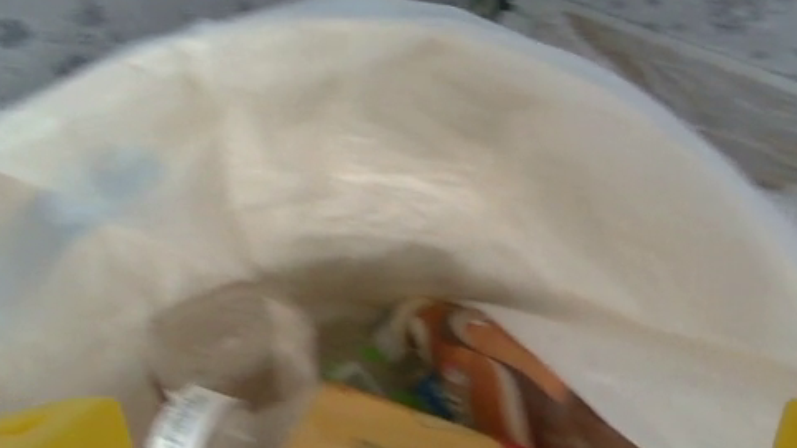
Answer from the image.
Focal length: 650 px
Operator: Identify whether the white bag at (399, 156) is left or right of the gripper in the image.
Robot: left
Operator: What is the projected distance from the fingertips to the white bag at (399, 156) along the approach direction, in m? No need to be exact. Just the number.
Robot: 0.15
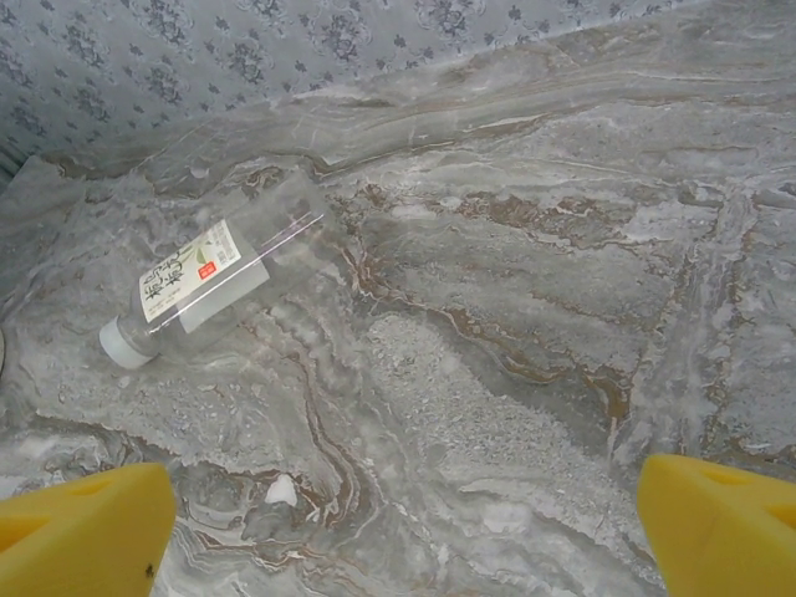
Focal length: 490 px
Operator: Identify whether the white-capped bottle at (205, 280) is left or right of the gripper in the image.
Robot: left
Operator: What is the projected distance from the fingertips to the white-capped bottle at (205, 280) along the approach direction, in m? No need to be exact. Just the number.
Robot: 0.24
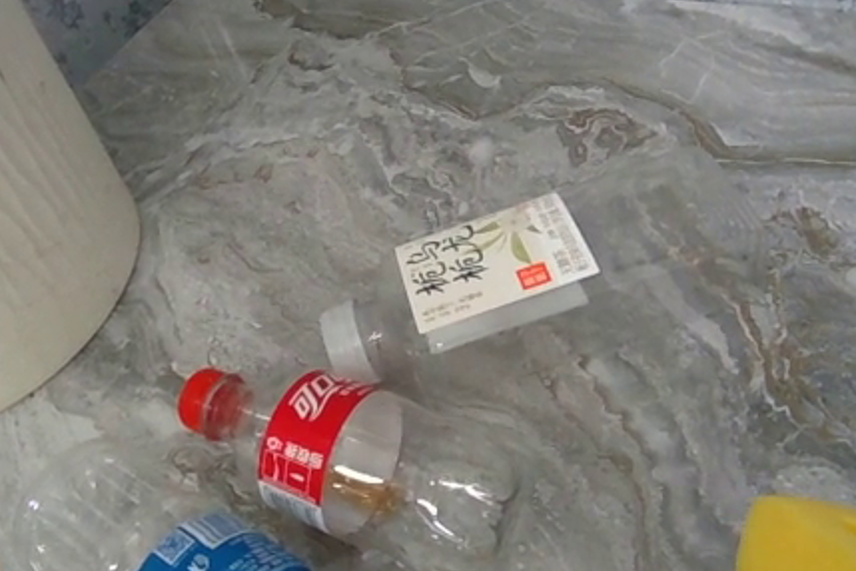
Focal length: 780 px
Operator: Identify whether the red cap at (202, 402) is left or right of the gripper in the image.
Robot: left
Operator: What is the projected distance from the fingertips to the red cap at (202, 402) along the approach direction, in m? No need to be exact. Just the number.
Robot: 0.21
